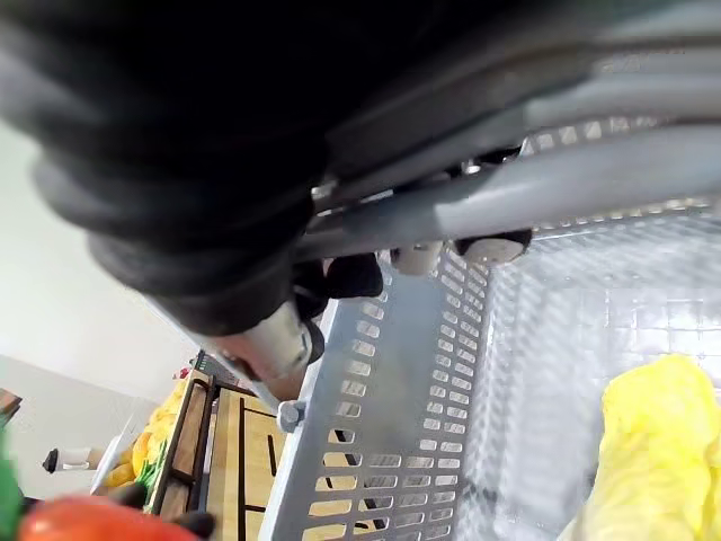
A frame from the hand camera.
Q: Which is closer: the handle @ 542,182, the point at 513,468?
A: the handle @ 542,182
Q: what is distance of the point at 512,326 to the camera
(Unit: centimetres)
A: ~29.6 cm
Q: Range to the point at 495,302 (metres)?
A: ~0.310 m
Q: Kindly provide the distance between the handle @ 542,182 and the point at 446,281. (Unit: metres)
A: ~0.203 m
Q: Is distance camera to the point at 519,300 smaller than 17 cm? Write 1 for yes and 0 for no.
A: 0
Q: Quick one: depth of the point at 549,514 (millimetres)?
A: ~238 mm
